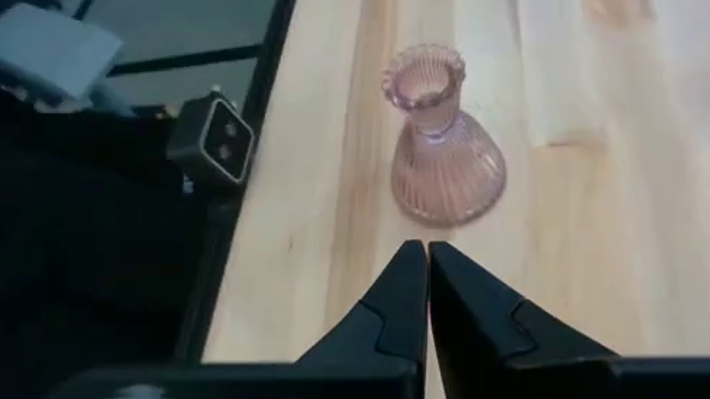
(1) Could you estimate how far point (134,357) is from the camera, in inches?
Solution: 11.4 inches.
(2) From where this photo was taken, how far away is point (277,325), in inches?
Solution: 10.6 inches.
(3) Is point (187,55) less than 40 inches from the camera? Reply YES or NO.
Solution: NO.
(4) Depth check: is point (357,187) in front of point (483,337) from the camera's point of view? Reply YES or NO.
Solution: NO.
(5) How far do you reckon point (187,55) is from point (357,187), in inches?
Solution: 70.6 inches.
